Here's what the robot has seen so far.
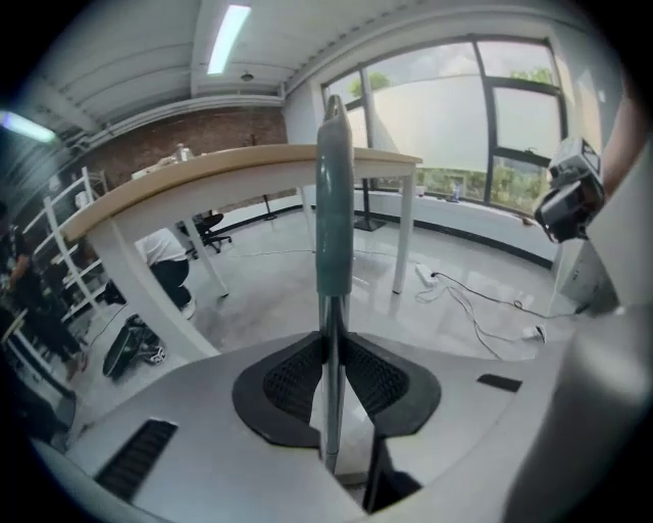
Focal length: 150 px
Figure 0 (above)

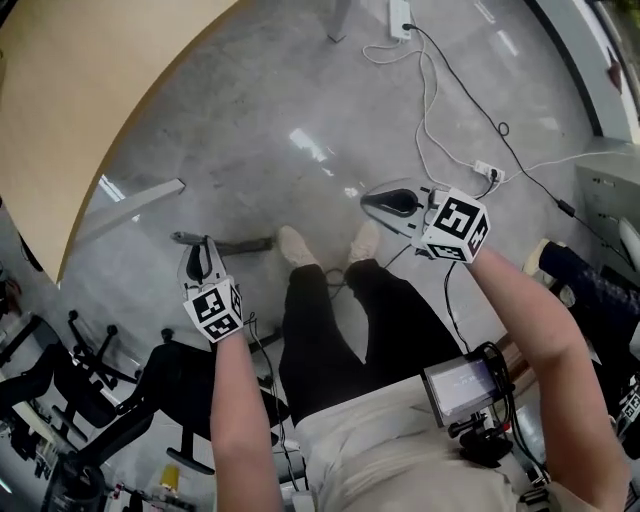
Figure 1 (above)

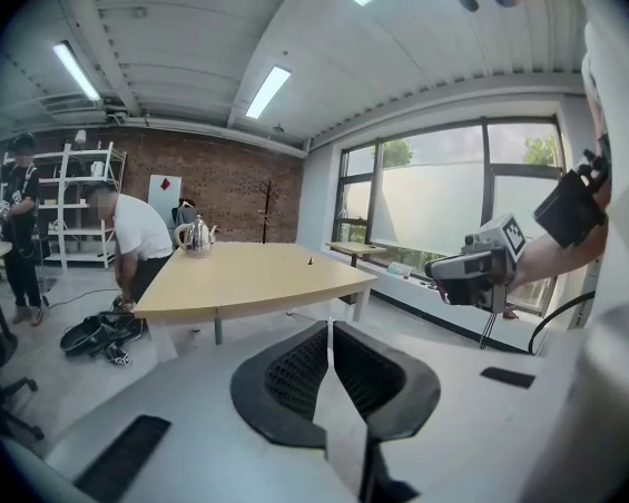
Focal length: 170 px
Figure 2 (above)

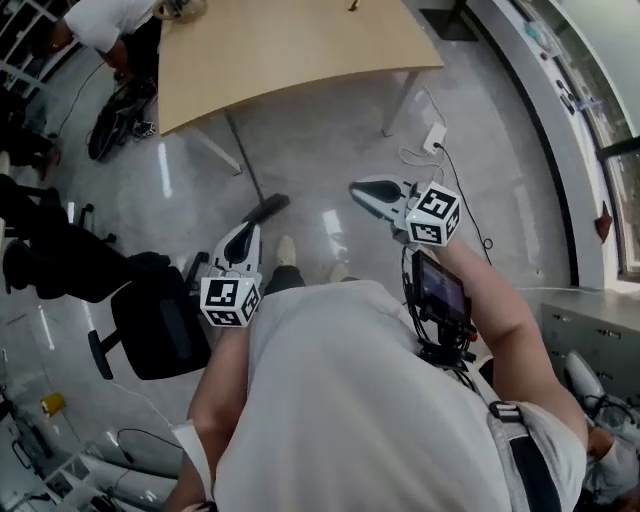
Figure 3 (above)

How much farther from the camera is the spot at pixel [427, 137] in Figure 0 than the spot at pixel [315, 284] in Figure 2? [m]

0.746

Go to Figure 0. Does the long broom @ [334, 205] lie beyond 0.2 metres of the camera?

nope

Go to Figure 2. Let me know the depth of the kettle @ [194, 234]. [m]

0.778

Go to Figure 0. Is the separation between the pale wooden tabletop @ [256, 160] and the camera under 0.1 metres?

nope

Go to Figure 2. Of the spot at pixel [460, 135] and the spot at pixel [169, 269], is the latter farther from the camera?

nope

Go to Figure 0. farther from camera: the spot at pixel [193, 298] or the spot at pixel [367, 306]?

spot at pixel [193, 298]

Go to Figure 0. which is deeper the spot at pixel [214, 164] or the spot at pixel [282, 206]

spot at pixel [282, 206]

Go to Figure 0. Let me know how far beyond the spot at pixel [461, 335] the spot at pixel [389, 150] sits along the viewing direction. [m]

1.276

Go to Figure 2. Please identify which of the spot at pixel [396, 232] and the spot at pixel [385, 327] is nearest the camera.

spot at pixel [385, 327]

